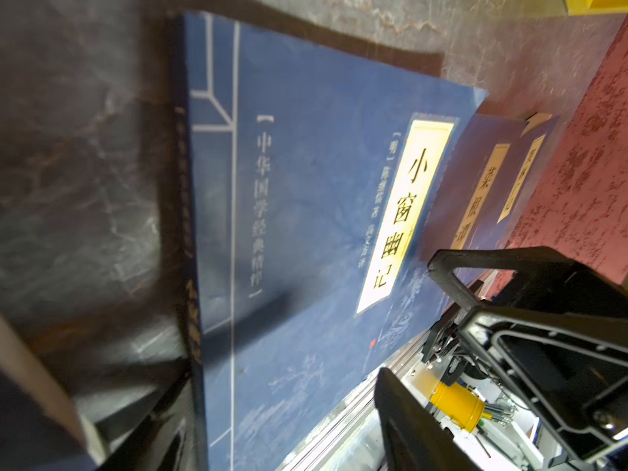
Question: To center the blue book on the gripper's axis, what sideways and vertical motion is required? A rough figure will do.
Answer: The move is 1cm right and 8cm up.

